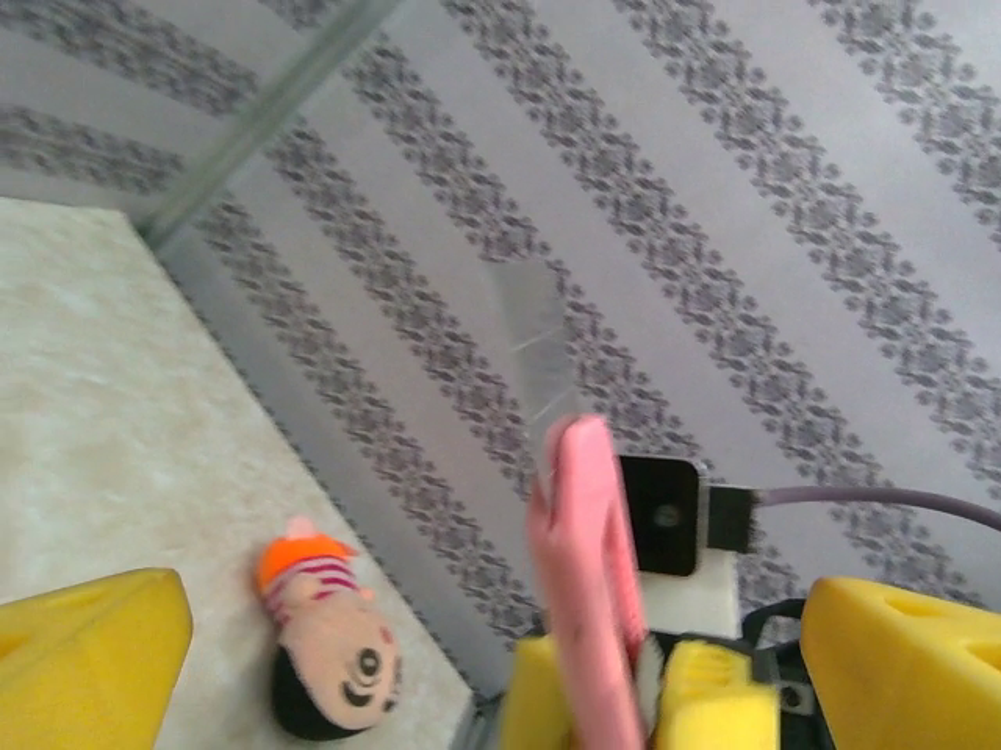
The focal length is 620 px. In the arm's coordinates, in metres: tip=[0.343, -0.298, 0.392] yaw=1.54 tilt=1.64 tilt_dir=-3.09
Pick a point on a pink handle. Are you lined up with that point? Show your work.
Pink handle: at (582, 546)
Spot straight below the gripper: (495, 604)
Offset right in the image ≈ -0.002 m
Offset up in the image ≈ -0.004 m
Image right, in the arm's axes = (cos(yaw), sin(yaw)) = (cos(1.54), sin(1.54)) = (0.031, 1.000)
Image up, in the arm's axes = (-sin(yaw), cos(yaw)) = (-1.000, 0.031)
Move = offset right × image right + offset up × image up = -0.002 × (0.031, 1.000) + (-0.004) × (-1.000, 0.031) = (0.004, -0.002) m
New position = tip + move = (0.343, -0.298) + (0.004, -0.002) = (0.347, -0.300) m
Length of the move = √(0.004² + (-0.002)²) = 0.004 m
Lined up (within 0.02 m)? 0.004 < 0.02, so yes
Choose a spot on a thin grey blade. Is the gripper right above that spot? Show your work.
Thin grey blade: at (548, 407)
Spot straight below the gripper: (495, 604)
Offset right in the image ≈ -0.020 m, ignoring height (the point only appears right of the landing spot because of the viewpoint)
Offset up in the image ≈ -0.001 m
Image right, in the arm's axes = (cos(yaw), sin(yaw)) = (cos(1.54), sin(1.54)) = (0.031, 1.000)
Image up, in the arm's axes = (-sin(yaw), cos(yaw)) = (-1.000, 0.031)
Move = offset right × image right + offset up × image up = -0.020 × (0.031, 1.000) + (-0.001) × (-1.000, 0.031) = (0.000, -0.020) m
New position = tip + move = (0.343, -0.298) + (0.000, -0.020) = (0.343, -0.318) m
Length of the move = √(0.000² + (-0.020)²) = 0.02000 m
Lined up (within 0.02 m)? 0.02000 ≥ 0.02, so no
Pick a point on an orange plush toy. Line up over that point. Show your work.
Orange plush toy: at (335, 678)
Spot straight below the gripper: (495, 604)
Offset right in the image ≈ 0.156 m, ignoring height (the point only appears left of the landing spot because of the viewpoint)
Offset up in the image ≈ 0.278 m, ignoring height (the point only appears below the landing spot because of the viewpoint)
Image right, in the arm's axes = (cos(yaw), sin(yaw)) = (cos(1.54), sin(1.54)) = (0.031, 1.000)
Image up, in the arm's axes = (-sin(yaw), cos(yaw)) = (-1.000, 0.031)
Move = offset right × image right + offset up × image up = 0.156 × (0.031, 1.000) + 0.278 × (-1.000, 0.031) = (-0.273, 0.165) m
New position = tip + move = (0.343, -0.298) + (-0.273, 0.165) = (0.070, -0.133) m
Length of the move = √((-0.273)² + 0.165²) = 0.319 m
Already lined up (within 0.02 m)? 0.319 ≥ 0.02, so no
